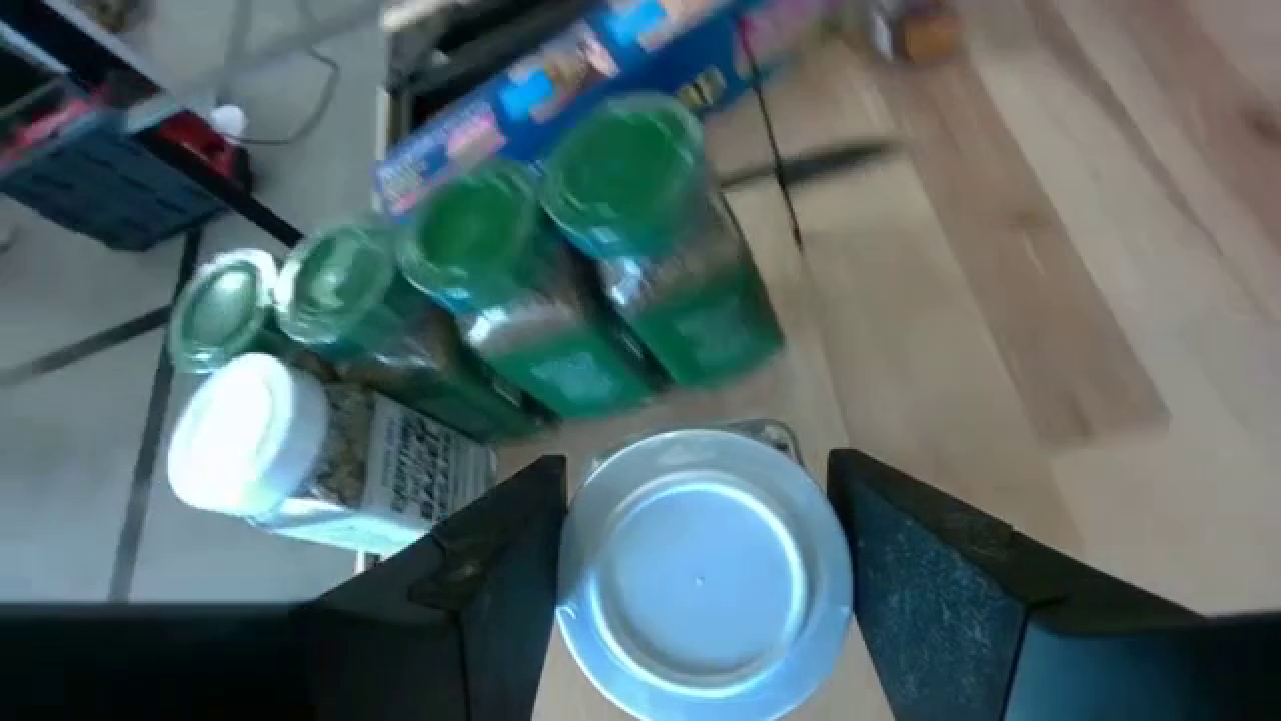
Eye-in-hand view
Prompt: If the photo were rotated 180 degrees, which side of the green-lidded spice jar seen at <633, 201> would the green-topped jar seen at <353, 311> be on, left or right?
Response: right

Prompt: Does moving the green-lidded spice jar seen at <633, 201> a short way to the right in the image take it farther from the green-topped jar seen at <353, 311>?
Response: yes

Prompt: Between saying the white lid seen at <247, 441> is on the photo's right and saying it is on the photo's left, which is the mistake, the first or the second?
Response: the first

Prompt: If a horizontal line sweeps up the photo from its bottom edge, which would it touch first, the white lid or the green-topped jar seen at <353, 311>?
Response: the white lid

